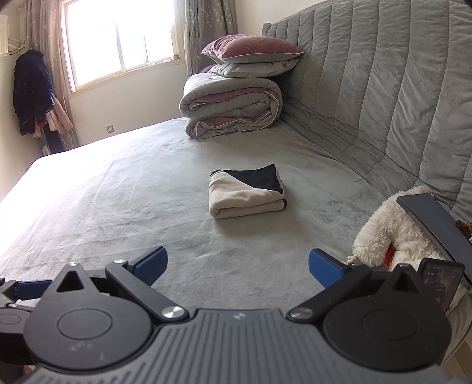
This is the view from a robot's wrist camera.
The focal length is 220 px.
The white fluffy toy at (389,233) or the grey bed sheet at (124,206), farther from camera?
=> the grey bed sheet
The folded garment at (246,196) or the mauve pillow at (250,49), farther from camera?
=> the mauve pillow
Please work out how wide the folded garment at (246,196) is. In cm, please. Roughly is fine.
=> roughly 20 centimetres
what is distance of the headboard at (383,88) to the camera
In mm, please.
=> roughly 489 millimetres
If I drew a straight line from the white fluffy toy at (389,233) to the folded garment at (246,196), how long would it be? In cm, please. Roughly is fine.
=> roughly 34 centimetres
